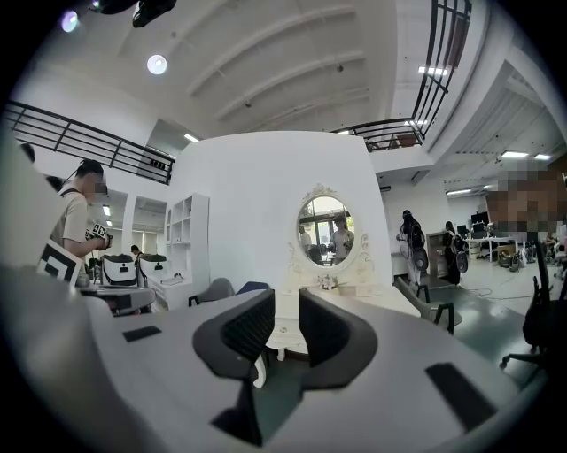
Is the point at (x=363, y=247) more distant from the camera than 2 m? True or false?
False
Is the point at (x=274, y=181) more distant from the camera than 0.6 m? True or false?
True
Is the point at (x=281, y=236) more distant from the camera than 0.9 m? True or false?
True
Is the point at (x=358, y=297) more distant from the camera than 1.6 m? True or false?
False
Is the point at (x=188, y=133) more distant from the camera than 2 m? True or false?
True
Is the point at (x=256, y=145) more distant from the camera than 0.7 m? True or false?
True
